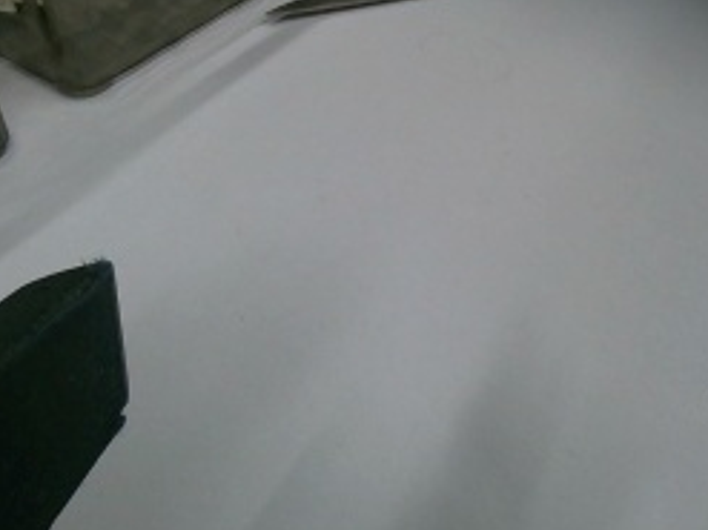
Determine whether the spot at (x=7, y=345) or the spot at (x=50, y=204) is closer to the camera. -> The spot at (x=7, y=345)
Determine whether the spot at (x=4, y=368) or the spot at (x=439, y=499) is closer to the camera. -> The spot at (x=4, y=368)
Determine whether the spot at (x=262, y=170) or the spot at (x=285, y=411) is closer to the camera. -> The spot at (x=285, y=411)
